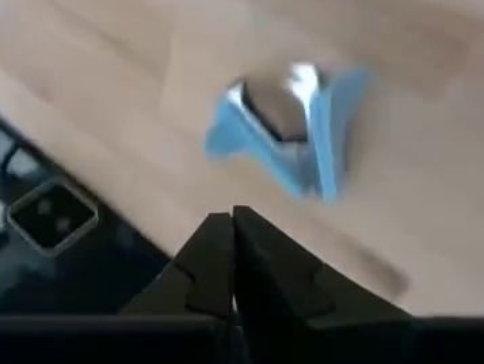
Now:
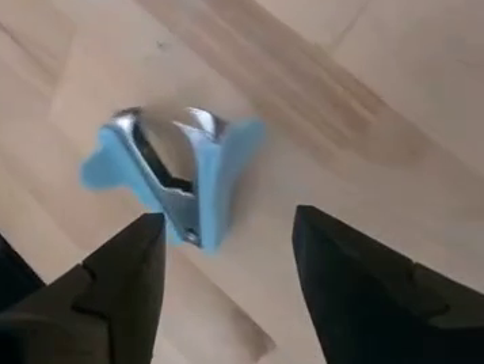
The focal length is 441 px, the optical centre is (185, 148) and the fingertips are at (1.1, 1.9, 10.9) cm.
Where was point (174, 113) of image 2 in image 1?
[277, 76]
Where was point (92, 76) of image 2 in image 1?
[195, 62]
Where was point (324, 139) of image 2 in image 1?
[426, 71]
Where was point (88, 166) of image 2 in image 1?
[210, 137]
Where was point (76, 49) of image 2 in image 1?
[176, 42]
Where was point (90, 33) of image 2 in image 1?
[187, 25]
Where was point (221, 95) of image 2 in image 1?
[319, 51]
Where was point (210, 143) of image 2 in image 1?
[317, 95]
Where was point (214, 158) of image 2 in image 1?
[324, 108]
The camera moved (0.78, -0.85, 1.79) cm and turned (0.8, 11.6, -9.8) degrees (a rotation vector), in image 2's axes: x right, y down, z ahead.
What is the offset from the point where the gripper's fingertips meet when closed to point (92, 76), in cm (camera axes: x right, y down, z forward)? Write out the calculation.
In image 1: (195, 62)
Lens distortion: small
Corrected for the turn = (195, 62) rotated by (-0.8, -11.6, 9.8) degrees = (120, 63)
Parallax in x = 120 - 92 = 28 px
Pixels from centre = 120 - 185 = -65 px
Depth = (focal length * move right - pixels from centre * move ahead) / parallax = (441 * 0.78 - (-65) * 1.79) / 28 = (343.98 - (-116.35)) / 28 = 460.33 / 28 = 16.4 cm
Right of the camera = (x - centre x) * depth / focal length = (92 - 185) * 16.4 / 441 = -3.5 cm
Down from the camera = (y - centre y) * depth / focal length = (76 - 148) * 16.4 / 441 = -2.7 cm
From the fingertips = (right, down, depth) - fingertips = (-3.5, -2.7, 16.4) - (1.1, 1.9, 10.9) = (-4.6, -4.6, 5.5) cm
Between the fingers? no
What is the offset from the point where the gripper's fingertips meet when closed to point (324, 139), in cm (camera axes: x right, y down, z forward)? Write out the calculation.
In image 1: (426, 71)
Lens distortion: small
Corrected for the turn = (426, 71) rotated by (-0.8, -11.6, 9.8) degrees = (328, 115)
Parallax in y = 115 - 139 = -24 px
Pixels from centre = 115 - 148 = -33 px
Depth = (focal length * move down - pixels from centre * move ahead) / parallax = (441 * (-0.85) - (-33) * 1.79) / (-24) = (-374.85 - (-59.07)) / (-24) = -315.78 / (-24) = 13.2 cm
Right of the camera = (x - centre x) * depth / focal length = (324 - 185) * 13.2 / 441 = 4.2 cm
Down from the camera = (y - centre y) * depth / focal length = (139 - 148) * 13.2 / 441 = -0.3 cm
From the fingertips = (right, down, depth) - fingertips = (4.2, -0.3, 13.2) - (1.1, 1.9, 10.9) = (3.1, -2.2, 2.3) cm
Between the fingers? no
